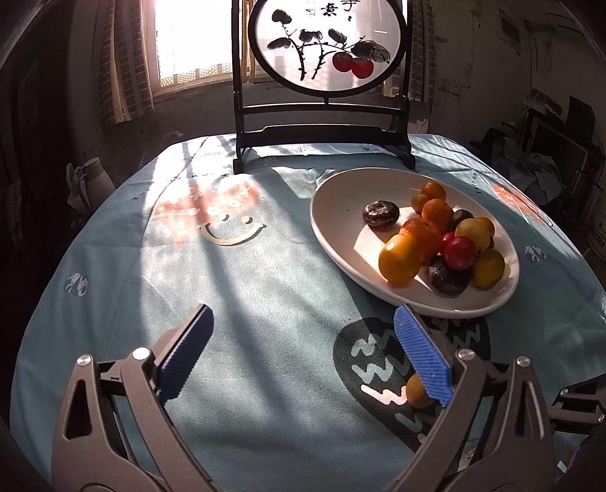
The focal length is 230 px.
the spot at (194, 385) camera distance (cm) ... 13.0
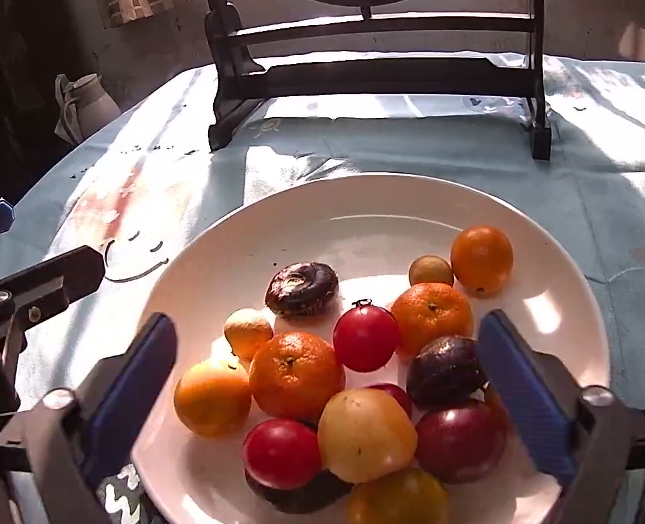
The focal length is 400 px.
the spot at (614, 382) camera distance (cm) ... 16.0
